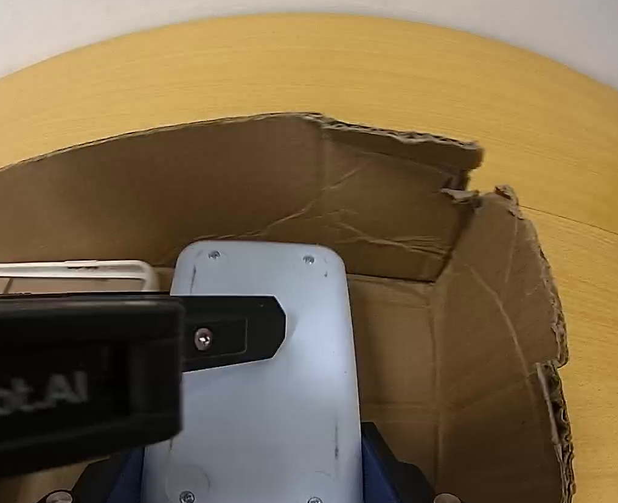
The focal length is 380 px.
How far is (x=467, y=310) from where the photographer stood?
0.143 metres

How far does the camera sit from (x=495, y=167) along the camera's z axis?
24.7cm

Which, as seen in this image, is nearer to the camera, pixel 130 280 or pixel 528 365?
pixel 528 365

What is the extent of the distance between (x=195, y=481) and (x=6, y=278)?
0.626ft

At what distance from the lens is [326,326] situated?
0.386 ft

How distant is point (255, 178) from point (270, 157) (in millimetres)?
12

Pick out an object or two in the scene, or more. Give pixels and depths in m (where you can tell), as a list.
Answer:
- yellow wooden table (592, 182)
- open cardboard box (488, 347)
- cream phone case (67, 277): 0.177 m

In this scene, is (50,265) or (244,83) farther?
(244,83)

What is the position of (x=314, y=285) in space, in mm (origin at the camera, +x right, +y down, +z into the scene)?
(2, 12, 127)

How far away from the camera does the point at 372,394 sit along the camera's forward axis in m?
0.148

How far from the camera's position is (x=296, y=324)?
0.117 metres

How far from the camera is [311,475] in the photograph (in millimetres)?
88

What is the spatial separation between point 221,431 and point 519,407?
93 mm

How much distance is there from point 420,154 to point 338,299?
59mm

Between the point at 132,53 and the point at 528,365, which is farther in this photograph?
the point at 132,53

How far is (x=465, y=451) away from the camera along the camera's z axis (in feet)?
0.388

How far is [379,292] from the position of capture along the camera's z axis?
0.177 m

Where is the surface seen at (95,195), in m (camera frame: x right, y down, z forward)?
(-0.092, -0.029, 0.145)
